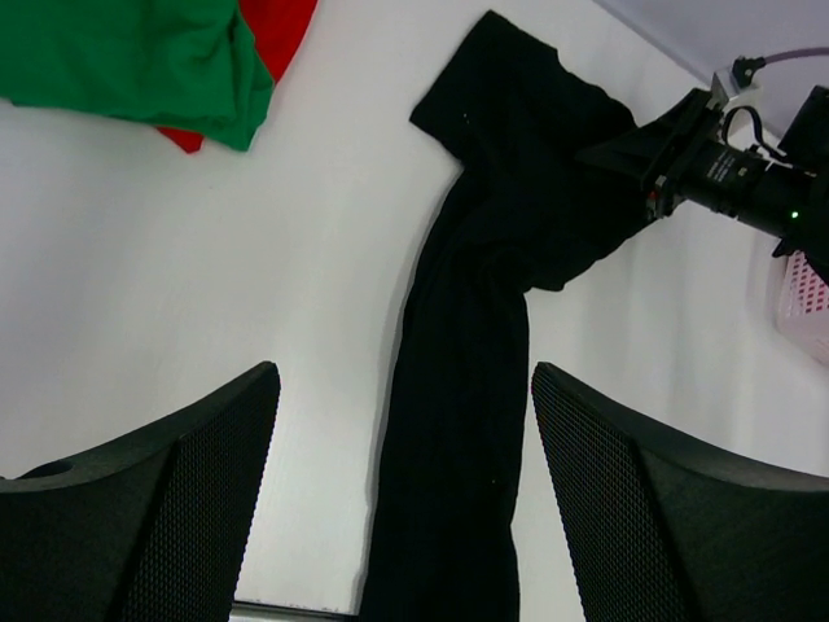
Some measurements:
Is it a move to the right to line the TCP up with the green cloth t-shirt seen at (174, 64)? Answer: No
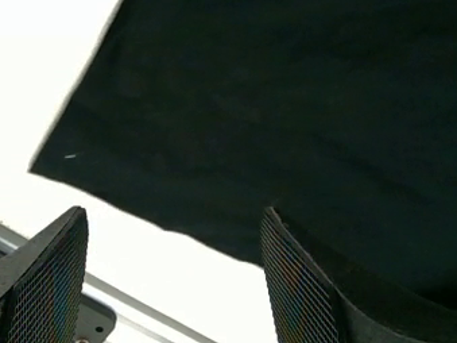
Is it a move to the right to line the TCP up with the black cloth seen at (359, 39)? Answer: Yes
